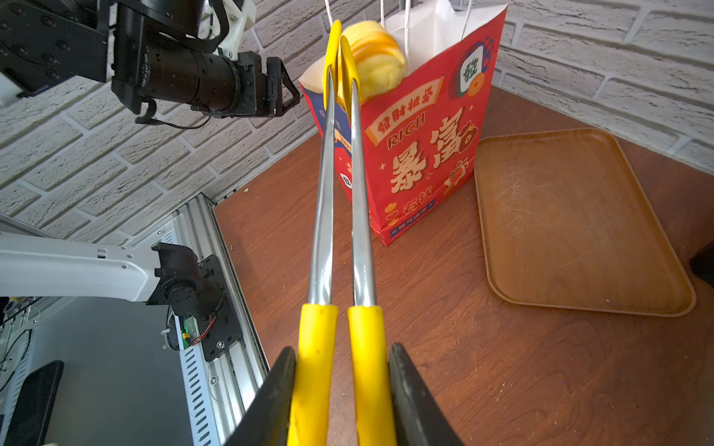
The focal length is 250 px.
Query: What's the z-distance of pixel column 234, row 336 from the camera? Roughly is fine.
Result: 43 centimetres
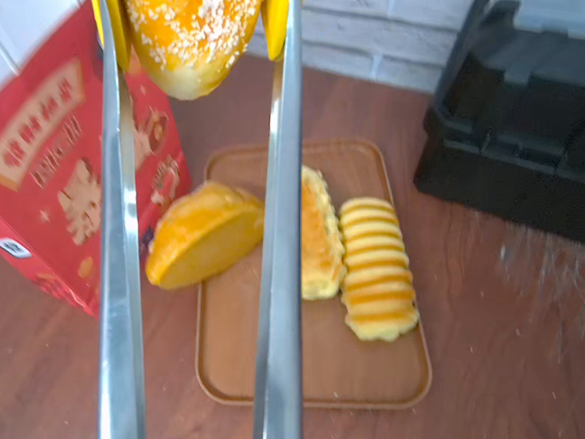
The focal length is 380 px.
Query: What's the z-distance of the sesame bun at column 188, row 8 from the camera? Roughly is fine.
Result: 10 centimetres
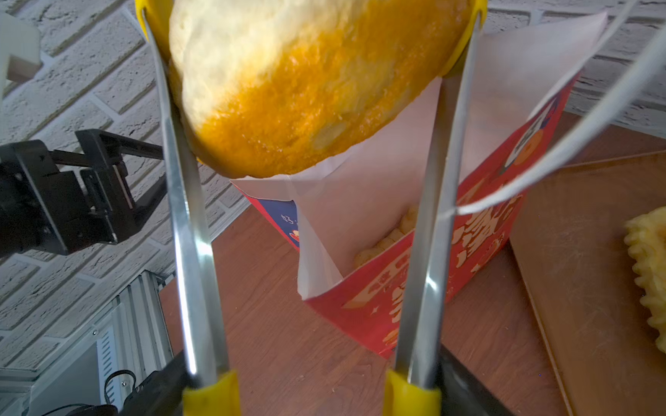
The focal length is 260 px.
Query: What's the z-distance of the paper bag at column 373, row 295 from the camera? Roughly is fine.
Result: 15 centimetres
